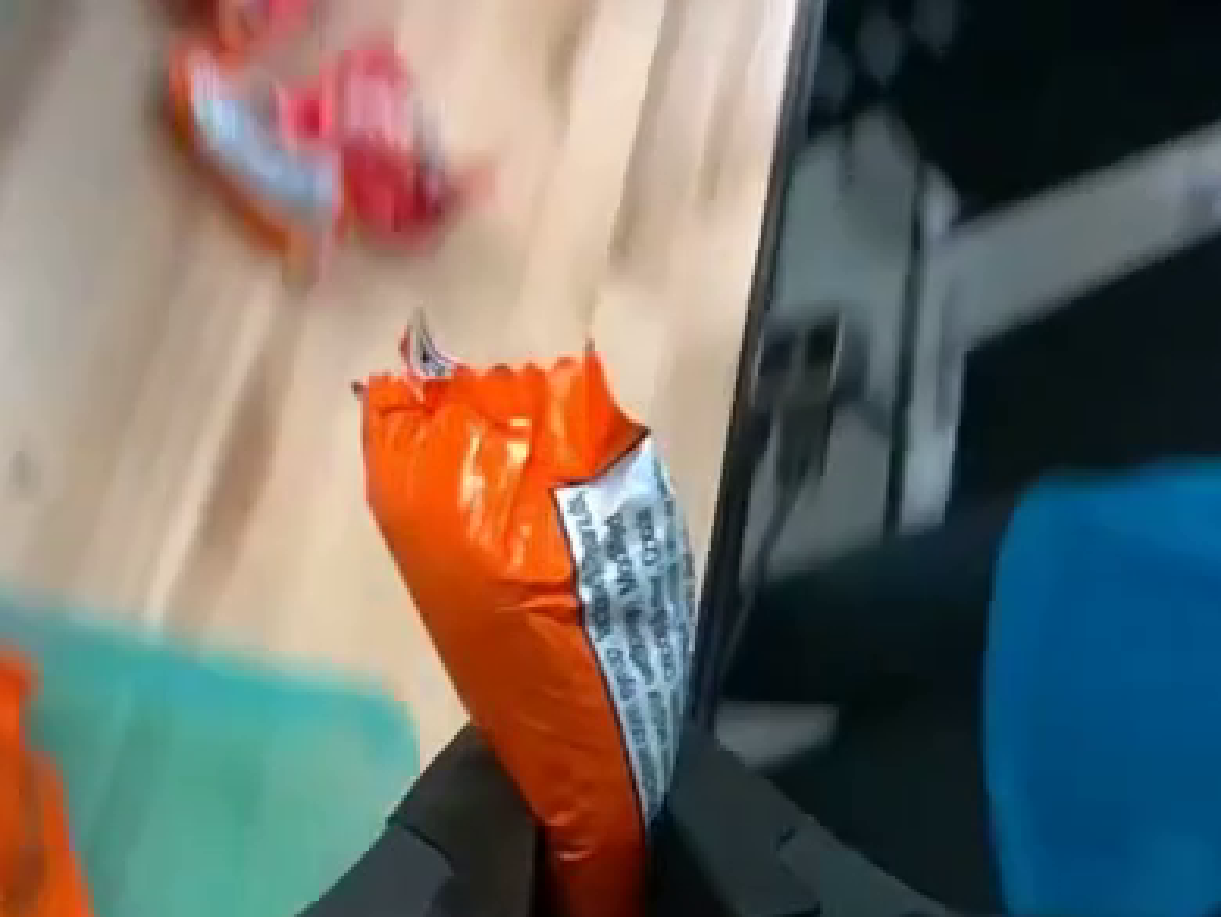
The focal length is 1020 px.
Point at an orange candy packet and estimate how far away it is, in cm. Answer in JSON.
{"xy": [546, 596], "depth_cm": 7.1}
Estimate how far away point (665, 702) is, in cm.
7.8
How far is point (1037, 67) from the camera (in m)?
2.000
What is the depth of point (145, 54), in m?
0.313
